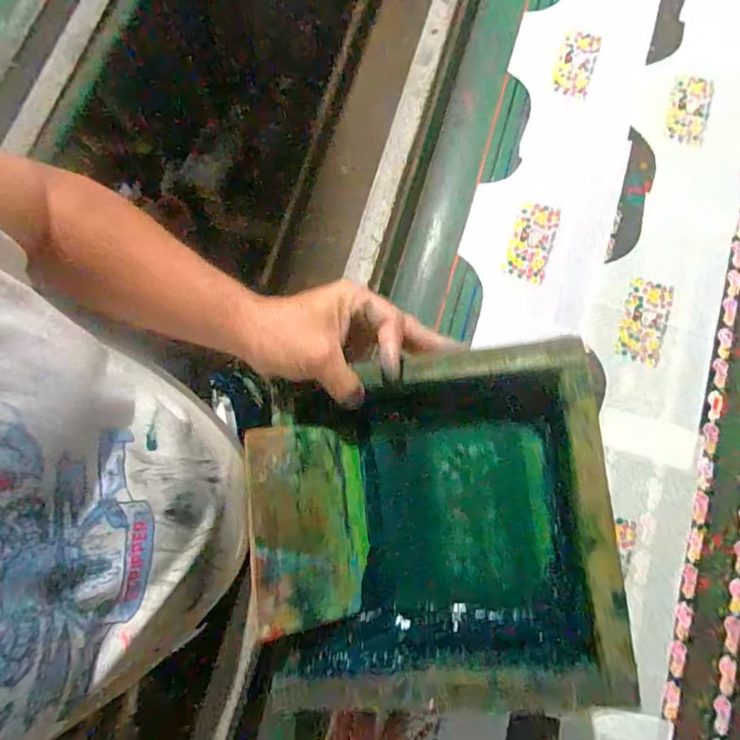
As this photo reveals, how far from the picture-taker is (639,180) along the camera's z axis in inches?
23.29

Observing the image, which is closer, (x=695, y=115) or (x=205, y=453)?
(x=205, y=453)

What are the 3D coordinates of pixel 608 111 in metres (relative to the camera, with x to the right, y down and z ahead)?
(0.309, -0.334, 0.619)

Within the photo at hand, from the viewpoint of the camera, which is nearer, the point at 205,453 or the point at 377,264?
the point at 205,453

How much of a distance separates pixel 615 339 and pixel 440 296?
0.683 ft

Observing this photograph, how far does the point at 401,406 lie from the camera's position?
392mm

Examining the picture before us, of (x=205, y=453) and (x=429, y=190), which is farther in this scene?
(x=429, y=190)

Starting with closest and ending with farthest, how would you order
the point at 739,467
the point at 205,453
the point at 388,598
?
the point at 388,598 < the point at 205,453 < the point at 739,467

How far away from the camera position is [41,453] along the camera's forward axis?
0.278 m

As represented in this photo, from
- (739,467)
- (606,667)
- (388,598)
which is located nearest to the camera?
(606,667)

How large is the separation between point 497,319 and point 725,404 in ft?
0.899

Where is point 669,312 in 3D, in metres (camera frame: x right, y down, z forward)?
(0.351, -0.068, 0.560)

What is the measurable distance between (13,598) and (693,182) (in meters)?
0.770

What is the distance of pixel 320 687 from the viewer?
1.142ft

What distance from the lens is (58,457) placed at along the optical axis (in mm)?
290

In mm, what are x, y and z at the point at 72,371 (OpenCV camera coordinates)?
(-196, 1, 315)

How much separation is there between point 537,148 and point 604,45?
0.188 metres

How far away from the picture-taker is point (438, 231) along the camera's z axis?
0.582 meters

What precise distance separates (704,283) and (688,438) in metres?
0.191

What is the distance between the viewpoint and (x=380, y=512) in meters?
0.399

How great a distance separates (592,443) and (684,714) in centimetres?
34.4

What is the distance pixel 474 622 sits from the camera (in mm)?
367

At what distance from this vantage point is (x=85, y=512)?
31.7 cm
